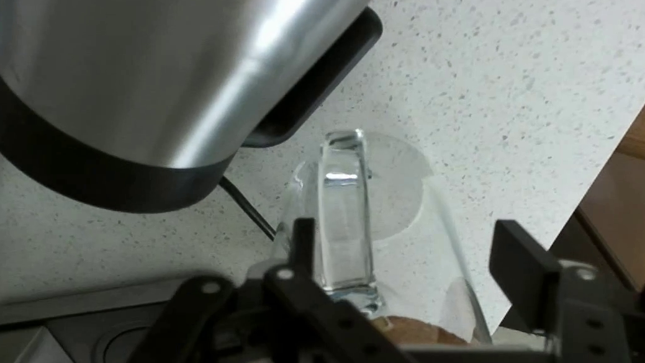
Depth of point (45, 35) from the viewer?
The camera is 173 millimeters from point (45, 35).
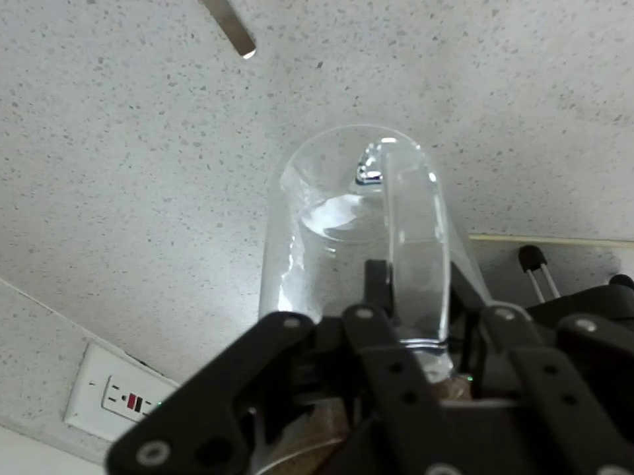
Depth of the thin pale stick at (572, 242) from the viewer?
The camera is 416 millimeters from the thin pale stick at (572, 242).
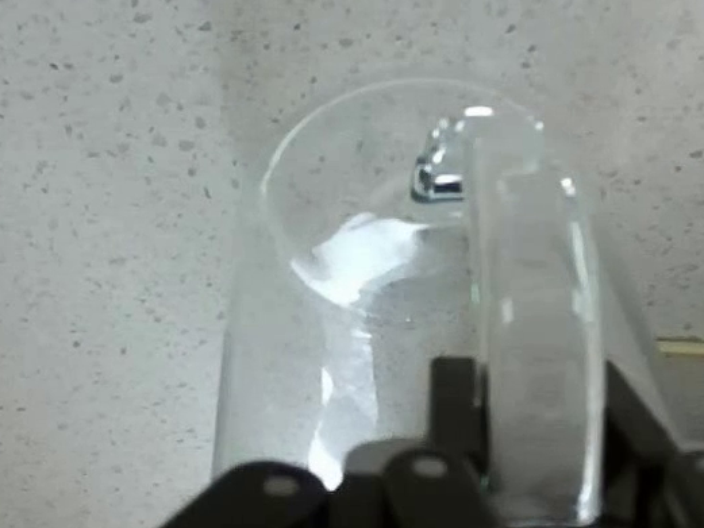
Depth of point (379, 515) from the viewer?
The camera is 120 millimeters from point (379, 515).
